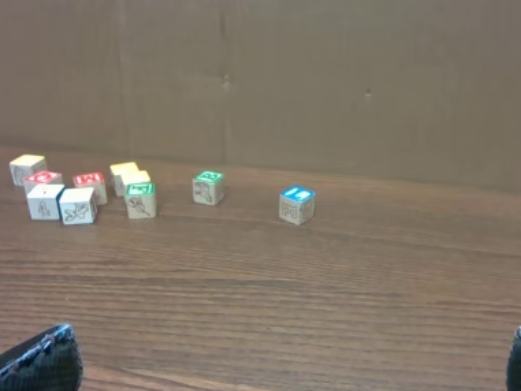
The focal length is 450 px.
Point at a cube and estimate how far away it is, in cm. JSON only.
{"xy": [297, 197], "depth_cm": 49.3}
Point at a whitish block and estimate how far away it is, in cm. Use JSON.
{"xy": [44, 194], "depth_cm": 47.3}
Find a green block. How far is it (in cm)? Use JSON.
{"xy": [211, 177], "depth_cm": 53.0}
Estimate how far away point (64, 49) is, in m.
0.614
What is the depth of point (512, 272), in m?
0.436
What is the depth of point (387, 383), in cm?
31.0
